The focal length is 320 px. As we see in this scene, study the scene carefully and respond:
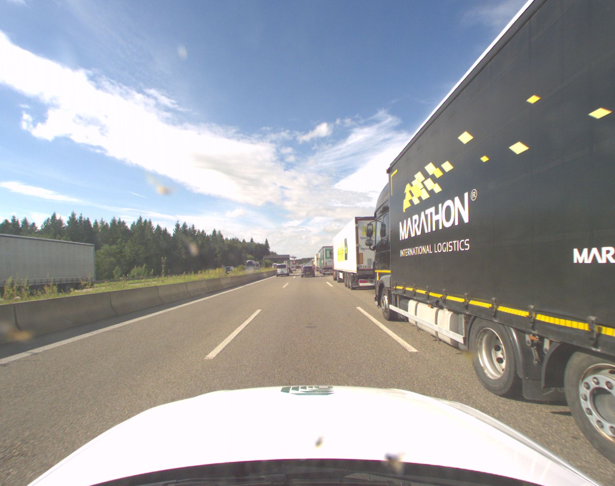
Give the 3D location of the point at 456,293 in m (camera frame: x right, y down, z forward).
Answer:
(2.13, 0.72, 4.54)

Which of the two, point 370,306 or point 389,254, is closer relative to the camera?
point 389,254

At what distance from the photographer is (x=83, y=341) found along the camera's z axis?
21.9 ft

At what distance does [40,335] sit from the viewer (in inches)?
288

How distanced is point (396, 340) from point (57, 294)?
1079 cm

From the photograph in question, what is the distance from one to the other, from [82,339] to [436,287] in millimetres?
7453

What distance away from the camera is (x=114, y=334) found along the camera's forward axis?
23.8 feet

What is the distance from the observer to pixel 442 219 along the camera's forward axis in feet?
16.3

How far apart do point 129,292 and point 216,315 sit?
4340 mm

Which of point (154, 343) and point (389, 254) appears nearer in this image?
point (154, 343)

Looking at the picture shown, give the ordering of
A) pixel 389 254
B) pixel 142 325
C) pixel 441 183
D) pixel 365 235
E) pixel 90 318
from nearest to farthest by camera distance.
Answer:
1. pixel 441 183
2. pixel 389 254
3. pixel 142 325
4. pixel 90 318
5. pixel 365 235

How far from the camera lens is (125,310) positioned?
11184mm

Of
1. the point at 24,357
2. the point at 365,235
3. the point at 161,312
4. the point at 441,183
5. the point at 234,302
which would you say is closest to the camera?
the point at 441,183

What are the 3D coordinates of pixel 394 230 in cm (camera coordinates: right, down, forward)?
(201, -27, 745)

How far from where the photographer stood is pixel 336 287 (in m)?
21.2

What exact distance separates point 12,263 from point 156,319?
54.6 feet

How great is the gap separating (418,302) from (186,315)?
24.4ft

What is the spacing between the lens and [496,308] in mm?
3747

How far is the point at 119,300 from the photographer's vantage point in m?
11.2

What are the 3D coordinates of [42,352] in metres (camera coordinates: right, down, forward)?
(-4.96, 2.03, 5.78)

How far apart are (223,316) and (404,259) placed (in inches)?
232

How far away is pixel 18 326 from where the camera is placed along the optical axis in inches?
281
